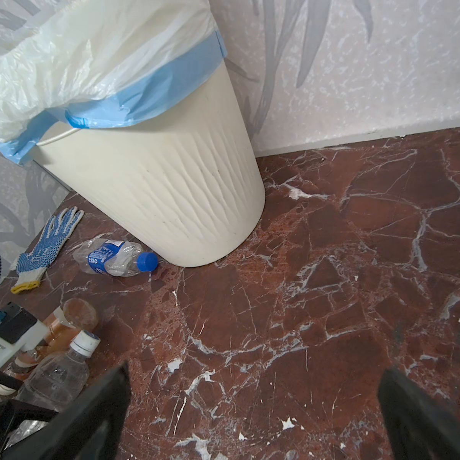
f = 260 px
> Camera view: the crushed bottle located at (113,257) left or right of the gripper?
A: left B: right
A: left
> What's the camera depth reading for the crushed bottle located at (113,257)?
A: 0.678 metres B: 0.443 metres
B: 0.443 metres
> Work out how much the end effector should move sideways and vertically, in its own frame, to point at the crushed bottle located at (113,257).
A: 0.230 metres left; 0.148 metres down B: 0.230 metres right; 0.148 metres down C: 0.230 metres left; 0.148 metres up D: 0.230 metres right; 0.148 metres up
A: 0.230 metres left; 0.148 metres down
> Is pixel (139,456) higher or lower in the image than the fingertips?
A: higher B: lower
B: lower
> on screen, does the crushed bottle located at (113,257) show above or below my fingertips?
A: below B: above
B: above
